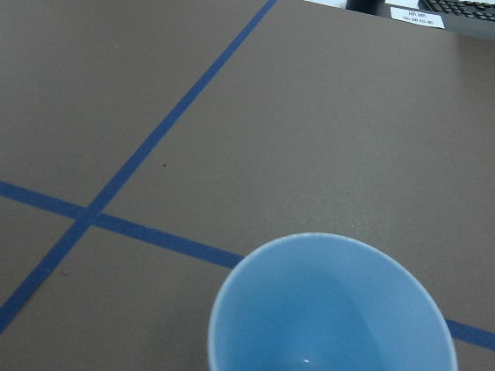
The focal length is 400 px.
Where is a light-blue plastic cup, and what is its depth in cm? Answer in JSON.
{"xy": [314, 301], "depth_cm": 18.3}
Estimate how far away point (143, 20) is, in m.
0.444
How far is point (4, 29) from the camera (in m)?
0.402
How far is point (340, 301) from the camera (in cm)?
18.1
